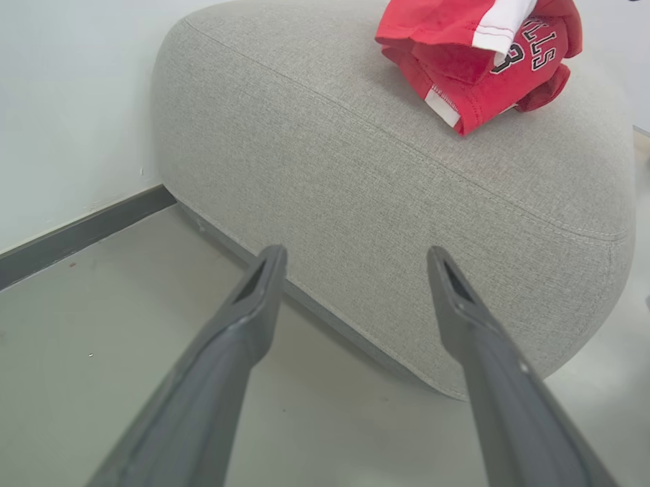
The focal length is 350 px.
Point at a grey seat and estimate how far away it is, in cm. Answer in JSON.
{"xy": [336, 157], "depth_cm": 31.6}
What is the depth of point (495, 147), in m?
0.30
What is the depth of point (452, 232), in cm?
29.4
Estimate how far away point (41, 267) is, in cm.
46.1
